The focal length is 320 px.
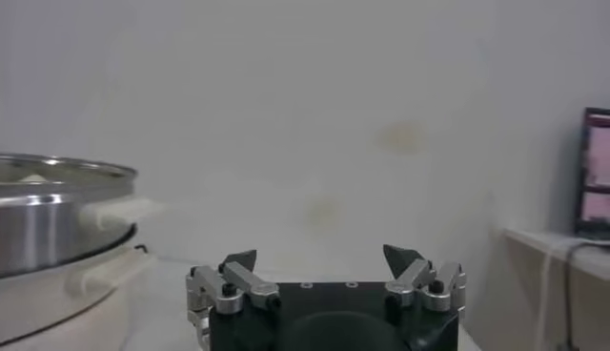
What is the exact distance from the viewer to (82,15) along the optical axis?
659 mm

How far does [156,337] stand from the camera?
0.423 metres

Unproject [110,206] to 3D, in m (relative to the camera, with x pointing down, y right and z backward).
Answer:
(0.024, -0.191, -0.301)

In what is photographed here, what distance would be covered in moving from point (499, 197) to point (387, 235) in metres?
0.255

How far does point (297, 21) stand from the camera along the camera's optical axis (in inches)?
24.95

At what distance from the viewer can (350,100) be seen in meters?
0.645

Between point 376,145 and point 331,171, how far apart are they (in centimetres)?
10.7

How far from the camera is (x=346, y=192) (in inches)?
26.05

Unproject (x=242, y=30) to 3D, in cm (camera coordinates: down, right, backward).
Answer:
(-30.8, -13.3, -64.0)

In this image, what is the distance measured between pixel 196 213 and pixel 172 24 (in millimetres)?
400

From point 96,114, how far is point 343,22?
558mm

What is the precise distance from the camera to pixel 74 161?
0.484 m

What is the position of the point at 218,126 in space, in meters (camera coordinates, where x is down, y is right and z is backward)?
(-0.115, -0.186, -0.658)

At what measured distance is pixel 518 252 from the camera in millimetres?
678

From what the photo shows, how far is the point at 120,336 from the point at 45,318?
0.121 meters

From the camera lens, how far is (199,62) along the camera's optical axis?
2.153 ft

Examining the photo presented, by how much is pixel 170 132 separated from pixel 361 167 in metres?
0.413

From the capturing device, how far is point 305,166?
65.6 cm
